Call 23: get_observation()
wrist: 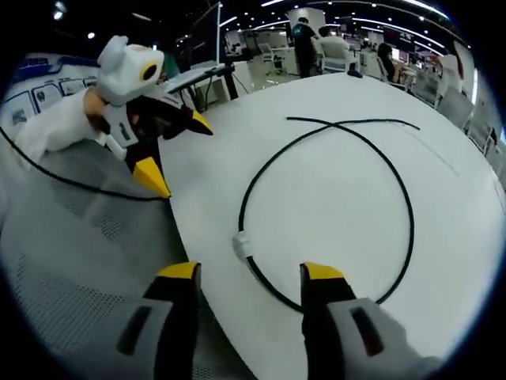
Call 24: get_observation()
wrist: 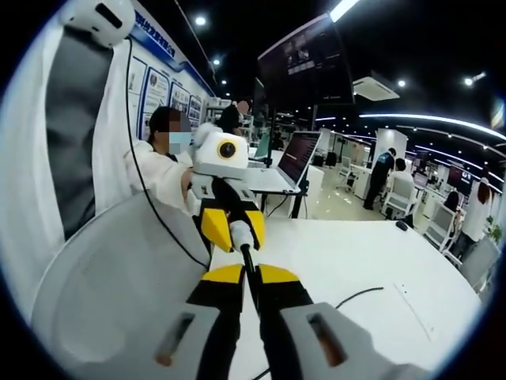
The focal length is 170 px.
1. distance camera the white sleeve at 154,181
~10.5 in
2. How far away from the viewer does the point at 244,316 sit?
~10.8 in
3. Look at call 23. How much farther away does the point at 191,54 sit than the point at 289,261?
~14.1 in
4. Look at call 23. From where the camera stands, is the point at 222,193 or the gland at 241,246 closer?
The gland at 241,246
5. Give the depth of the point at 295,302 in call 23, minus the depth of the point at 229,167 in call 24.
-3.0 in
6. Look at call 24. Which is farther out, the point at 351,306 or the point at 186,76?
The point at 186,76
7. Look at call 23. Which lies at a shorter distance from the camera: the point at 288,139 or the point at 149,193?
The point at 149,193
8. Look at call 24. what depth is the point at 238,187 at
~8.3 in
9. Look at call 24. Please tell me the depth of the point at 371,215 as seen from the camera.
~101.4 in
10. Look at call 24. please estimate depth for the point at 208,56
~94.1 in
